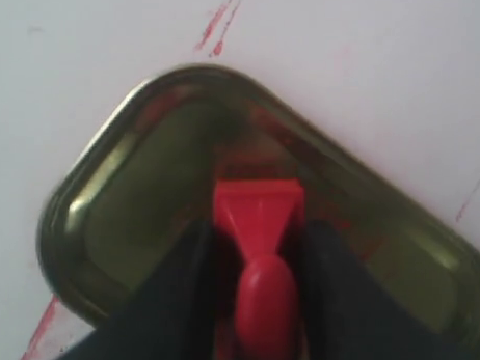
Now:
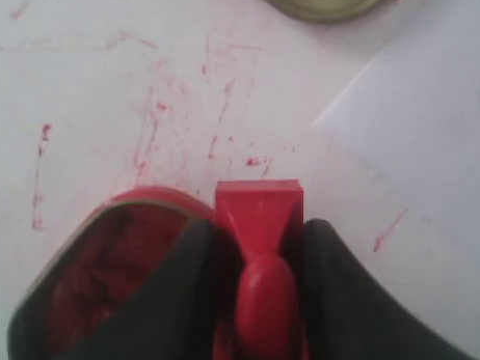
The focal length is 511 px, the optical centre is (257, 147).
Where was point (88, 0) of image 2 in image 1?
out of view
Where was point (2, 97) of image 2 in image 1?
out of view
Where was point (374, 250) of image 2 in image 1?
out of view
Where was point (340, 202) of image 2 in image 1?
out of view
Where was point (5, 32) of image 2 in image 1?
out of view
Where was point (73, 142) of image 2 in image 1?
out of view
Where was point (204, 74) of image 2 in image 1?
out of view
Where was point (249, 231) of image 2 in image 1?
moved
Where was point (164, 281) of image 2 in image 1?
on the gripper
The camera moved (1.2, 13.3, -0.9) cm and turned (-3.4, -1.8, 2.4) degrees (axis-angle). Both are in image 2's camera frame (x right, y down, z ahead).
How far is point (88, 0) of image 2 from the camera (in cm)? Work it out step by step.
Match in image 1: out of view, so can't triangulate
Estimated depth ≈ 17.3 cm
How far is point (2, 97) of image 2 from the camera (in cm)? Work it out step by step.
Match in image 1: out of view, so can't triangulate
Estimated depth ≈ 17.7 cm
